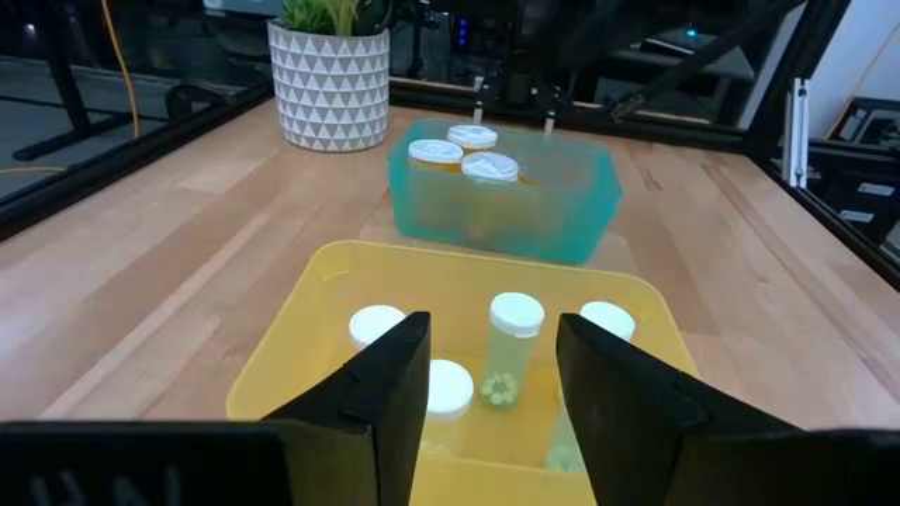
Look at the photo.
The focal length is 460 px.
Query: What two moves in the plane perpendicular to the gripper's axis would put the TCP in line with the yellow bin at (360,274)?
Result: left 6.4 cm and down 4.3 cm
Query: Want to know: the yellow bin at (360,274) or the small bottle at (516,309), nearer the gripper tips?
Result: the small bottle
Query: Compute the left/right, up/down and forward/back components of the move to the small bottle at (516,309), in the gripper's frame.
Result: right 2.1 cm, down 4.6 cm and forward 10.8 cm
